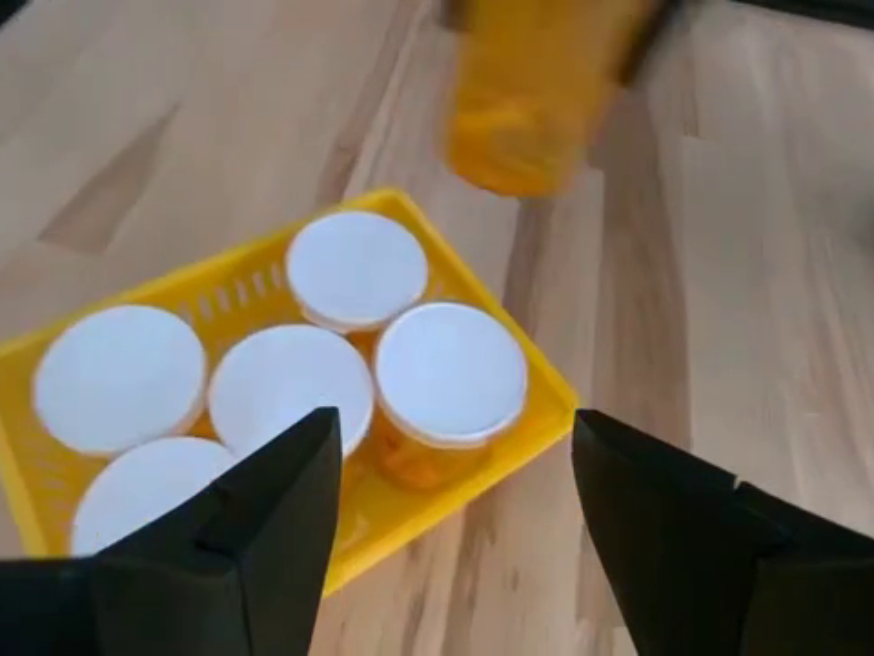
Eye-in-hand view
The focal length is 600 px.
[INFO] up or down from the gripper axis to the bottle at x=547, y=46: up
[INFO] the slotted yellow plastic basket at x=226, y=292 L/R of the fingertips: left
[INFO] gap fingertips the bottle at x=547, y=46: 8 centimeters
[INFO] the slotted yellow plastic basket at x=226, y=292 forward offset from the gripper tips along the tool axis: 10 centimeters
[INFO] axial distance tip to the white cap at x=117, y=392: 5 centimeters
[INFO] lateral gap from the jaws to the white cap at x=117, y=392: left: 9 centimeters
